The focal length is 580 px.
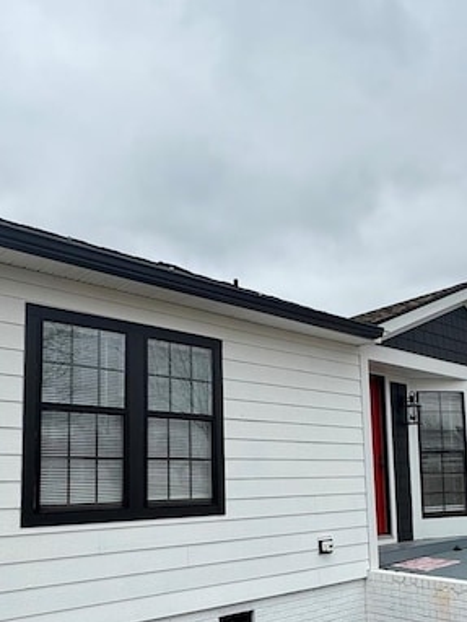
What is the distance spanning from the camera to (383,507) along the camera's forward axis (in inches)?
278

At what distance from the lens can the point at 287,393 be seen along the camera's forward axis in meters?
5.33

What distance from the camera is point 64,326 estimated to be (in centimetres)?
391

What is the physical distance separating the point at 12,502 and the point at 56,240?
5.33 ft

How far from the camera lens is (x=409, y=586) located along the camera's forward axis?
17.0 feet

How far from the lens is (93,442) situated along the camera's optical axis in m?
3.83

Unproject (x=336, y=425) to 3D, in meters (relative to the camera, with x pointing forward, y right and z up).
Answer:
(5.77, 1.03, -1.19)

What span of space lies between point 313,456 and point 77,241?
299 cm

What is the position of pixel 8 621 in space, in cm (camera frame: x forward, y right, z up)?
(314, -135, -185)

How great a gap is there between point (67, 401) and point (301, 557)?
2.68 metres

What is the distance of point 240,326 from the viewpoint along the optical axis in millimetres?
5044

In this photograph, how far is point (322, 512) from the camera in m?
5.33

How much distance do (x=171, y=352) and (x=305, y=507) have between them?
200cm

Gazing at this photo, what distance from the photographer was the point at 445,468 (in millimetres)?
7707

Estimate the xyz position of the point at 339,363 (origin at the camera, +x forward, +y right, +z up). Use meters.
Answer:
(6.01, 1.08, -0.59)

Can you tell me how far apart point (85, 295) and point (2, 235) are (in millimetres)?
758

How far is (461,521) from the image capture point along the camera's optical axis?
24.9 ft

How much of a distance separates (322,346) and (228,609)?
2.69 meters
